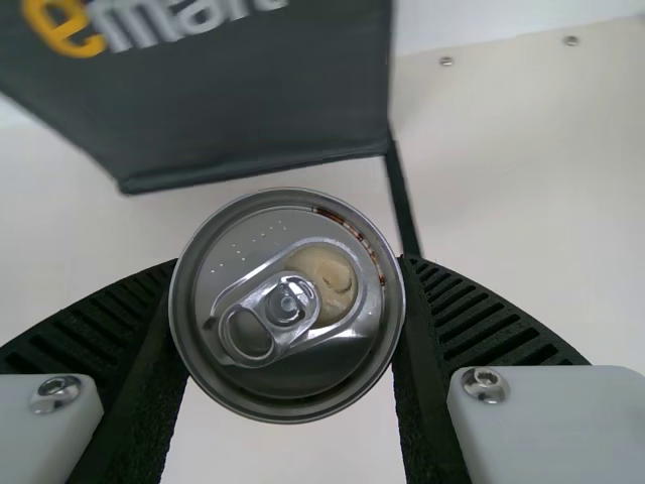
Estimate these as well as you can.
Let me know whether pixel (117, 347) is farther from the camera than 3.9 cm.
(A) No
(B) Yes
B

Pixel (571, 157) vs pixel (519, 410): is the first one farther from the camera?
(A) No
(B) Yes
B

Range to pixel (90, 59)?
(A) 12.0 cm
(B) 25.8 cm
B

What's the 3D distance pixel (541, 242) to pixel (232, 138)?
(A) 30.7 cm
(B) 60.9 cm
A

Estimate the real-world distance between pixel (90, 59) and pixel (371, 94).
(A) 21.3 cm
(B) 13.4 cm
A

